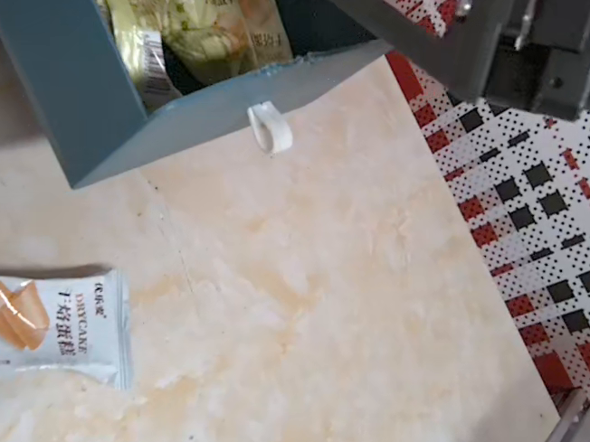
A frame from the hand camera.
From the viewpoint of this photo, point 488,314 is 59 cm away.
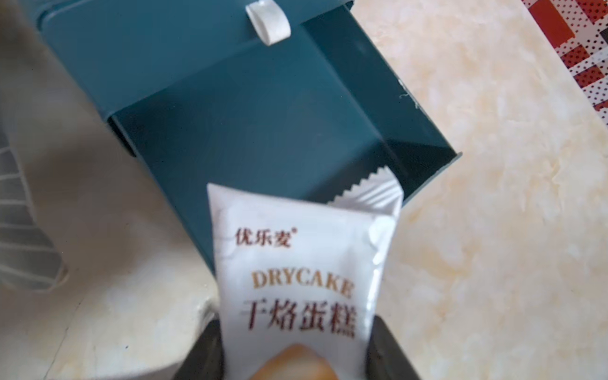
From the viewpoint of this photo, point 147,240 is 23 cm away.
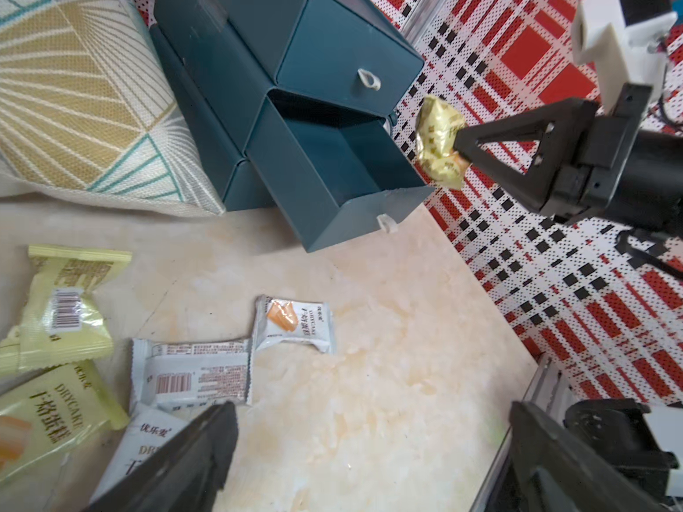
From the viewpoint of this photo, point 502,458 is 36 cm away.
